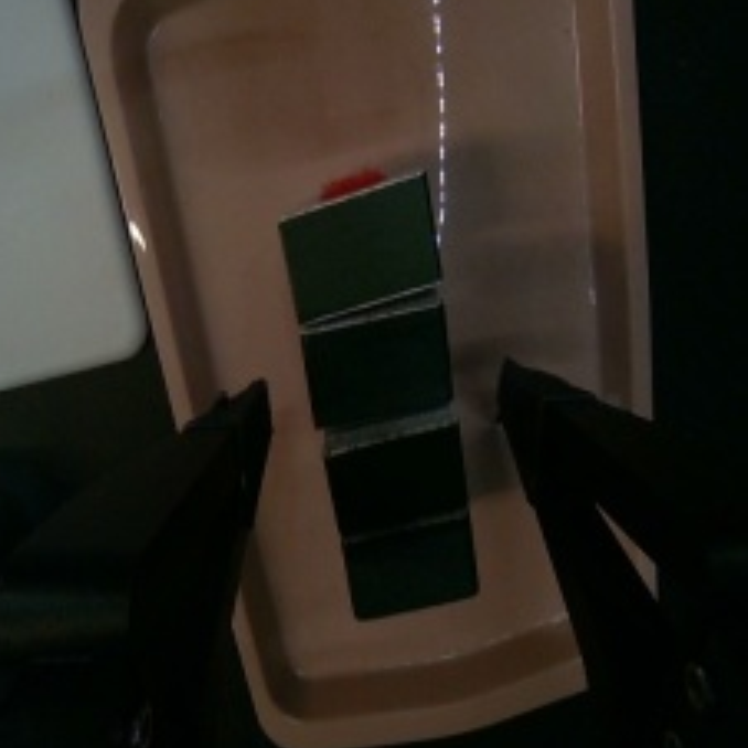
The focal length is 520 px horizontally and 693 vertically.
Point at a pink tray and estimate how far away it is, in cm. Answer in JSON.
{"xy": [531, 114], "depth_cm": 16.8}
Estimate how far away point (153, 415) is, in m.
0.184
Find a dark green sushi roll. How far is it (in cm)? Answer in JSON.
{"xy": [375, 395], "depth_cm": 13.9}
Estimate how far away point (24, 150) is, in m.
0.164
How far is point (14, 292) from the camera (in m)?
0.173
